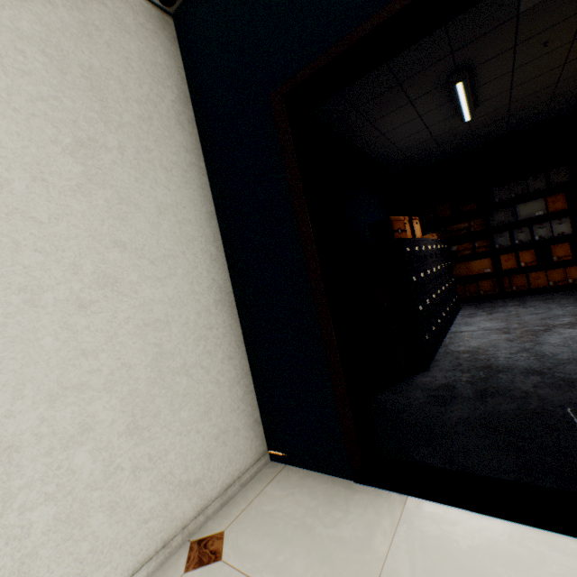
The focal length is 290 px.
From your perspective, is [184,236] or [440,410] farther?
[440,410]

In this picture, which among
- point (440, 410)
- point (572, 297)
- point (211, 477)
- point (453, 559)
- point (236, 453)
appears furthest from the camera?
point (572, 297)

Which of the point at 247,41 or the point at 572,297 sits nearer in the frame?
the point at 247,41

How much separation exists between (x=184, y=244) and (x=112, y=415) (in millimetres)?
929

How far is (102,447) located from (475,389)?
2.49m

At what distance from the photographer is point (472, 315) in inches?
185

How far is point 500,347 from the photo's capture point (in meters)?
3.03

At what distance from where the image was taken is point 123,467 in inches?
49.5

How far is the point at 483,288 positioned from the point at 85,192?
6.48 metres

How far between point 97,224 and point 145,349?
0.63 m

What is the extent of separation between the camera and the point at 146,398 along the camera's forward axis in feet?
4.52

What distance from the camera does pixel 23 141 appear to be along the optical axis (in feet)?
3.84

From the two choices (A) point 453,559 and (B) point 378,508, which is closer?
(A) point 453,559

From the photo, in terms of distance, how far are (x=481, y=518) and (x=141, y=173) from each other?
2258mm

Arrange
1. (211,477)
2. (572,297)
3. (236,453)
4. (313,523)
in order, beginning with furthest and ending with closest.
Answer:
(572,297), (236,453), (211,477), (313,523)

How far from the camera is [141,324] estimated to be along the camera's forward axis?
1.42m

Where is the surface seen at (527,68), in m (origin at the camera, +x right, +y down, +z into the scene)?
(2.75, -2.52, 3.31)

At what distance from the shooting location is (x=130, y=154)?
1.52m

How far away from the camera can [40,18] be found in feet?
4.24

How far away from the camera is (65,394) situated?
1.14 m

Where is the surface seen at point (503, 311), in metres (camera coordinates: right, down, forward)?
(3.36, 0.36, 4.51)

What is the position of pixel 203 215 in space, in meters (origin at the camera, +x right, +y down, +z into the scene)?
(-0.54, -0.47, 1.83)

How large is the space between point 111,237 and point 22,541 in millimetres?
1173
